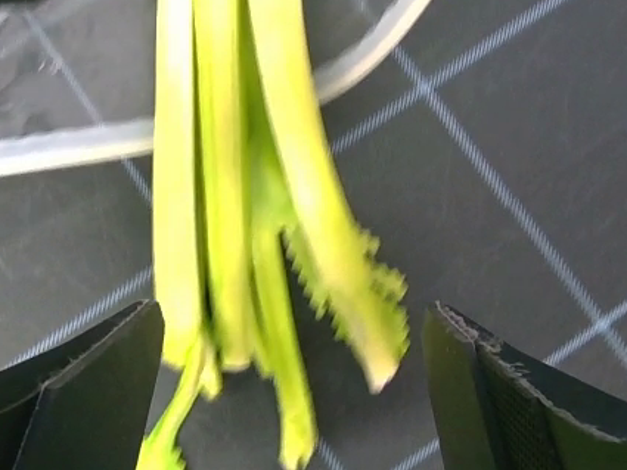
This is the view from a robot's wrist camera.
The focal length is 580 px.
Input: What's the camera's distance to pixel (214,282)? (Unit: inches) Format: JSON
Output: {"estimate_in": 7.8}
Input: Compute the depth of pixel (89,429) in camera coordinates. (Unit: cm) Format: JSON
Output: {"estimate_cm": 9.8}
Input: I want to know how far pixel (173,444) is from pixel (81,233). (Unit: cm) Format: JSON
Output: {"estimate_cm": 8.3}
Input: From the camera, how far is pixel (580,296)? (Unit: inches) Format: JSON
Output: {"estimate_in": 8.3}
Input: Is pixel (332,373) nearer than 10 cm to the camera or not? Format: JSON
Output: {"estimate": false}
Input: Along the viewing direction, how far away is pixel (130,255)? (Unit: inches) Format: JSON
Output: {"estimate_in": 8.2}
